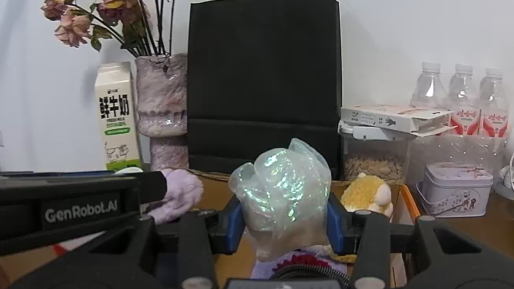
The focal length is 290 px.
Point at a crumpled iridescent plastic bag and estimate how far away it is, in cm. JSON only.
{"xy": [284, 192], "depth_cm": 12.7}
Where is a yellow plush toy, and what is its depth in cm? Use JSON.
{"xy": [367, 192], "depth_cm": 30.0}
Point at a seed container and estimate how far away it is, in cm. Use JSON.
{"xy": [377, 161], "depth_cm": 43.3}
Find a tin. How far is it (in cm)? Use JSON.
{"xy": [456, 191], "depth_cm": 36.6}
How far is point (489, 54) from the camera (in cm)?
42.9
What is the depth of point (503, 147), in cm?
41.0
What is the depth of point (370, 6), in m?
0.473
